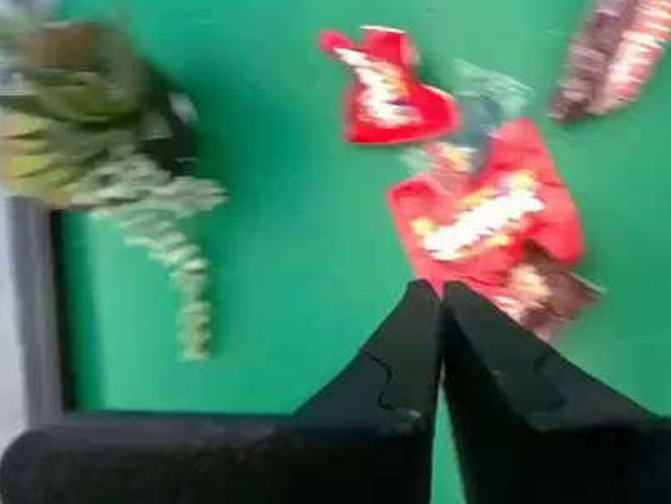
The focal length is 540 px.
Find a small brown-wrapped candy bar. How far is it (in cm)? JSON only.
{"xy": [619, 41], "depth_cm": 23.3}
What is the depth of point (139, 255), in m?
0.36
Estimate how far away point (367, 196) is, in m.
0.30
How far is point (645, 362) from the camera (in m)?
0.25
